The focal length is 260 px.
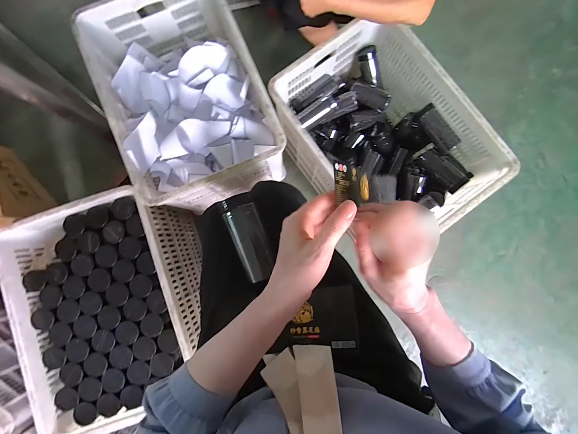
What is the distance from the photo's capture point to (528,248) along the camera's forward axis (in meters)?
0.995

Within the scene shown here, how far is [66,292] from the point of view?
711mm

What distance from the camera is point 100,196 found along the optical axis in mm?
685

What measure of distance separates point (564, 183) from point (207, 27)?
1491 mm

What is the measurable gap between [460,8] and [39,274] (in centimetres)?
173.6

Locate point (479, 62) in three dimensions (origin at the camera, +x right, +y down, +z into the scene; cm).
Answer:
(75.7, -61.7, 101.9)

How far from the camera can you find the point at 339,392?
1.058 ft

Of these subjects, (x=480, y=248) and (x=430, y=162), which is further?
(x=480, y=248)

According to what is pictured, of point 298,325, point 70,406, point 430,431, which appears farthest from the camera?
point 70,406

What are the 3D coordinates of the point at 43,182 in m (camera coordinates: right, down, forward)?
(-0.968, -0.135, 1.009)

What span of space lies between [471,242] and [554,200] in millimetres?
385

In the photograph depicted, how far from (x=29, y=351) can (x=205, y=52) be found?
0.941 meters

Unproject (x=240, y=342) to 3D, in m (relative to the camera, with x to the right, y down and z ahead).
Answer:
(-0.055, 0.142, 0.290)

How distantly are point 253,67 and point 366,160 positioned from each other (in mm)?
465

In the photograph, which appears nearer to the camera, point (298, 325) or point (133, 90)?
point (298, 325)

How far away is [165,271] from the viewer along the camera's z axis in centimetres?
69.6

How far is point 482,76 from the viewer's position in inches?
40.25

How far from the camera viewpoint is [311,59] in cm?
72.7

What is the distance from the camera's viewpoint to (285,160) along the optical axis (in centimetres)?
102.3

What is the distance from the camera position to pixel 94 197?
683 millimetres

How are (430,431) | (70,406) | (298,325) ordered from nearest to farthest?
(430,431) → (298,325) → (70,406)

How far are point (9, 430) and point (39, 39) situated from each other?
5.108 feet

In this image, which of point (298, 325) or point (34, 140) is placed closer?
point (298, 325)
